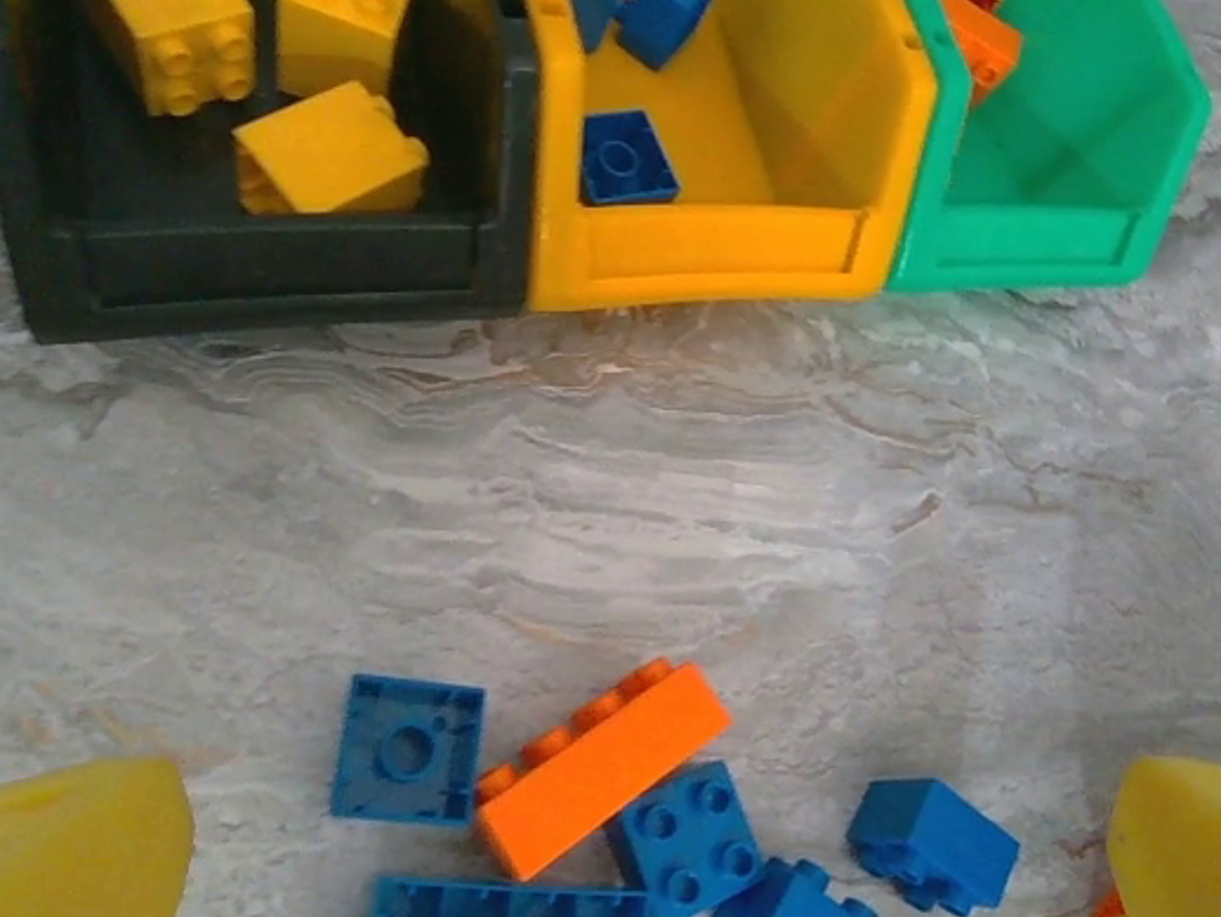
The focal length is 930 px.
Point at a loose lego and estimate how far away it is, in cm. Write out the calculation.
Pixel: (684, 840)
Edges: (628, 881), (744, 812)
Span in pixels = sqrt((744 - 628)^2 + (881 - 812)^2) = 135 px
Physical span ≈ 3.4 cm
Distance = focal length * physical span / span in pixels = 930 * 3.4 / 135 = 23.4 cm
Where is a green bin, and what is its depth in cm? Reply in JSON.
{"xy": [1047, 144], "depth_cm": 37.0}
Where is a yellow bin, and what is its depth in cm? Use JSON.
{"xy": [696, 251], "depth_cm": 26.9}
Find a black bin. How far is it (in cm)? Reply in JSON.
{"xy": [274, 286], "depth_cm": 22.9}
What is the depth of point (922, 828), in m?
0.24
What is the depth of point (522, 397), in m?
0.28
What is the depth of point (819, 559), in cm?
29.5
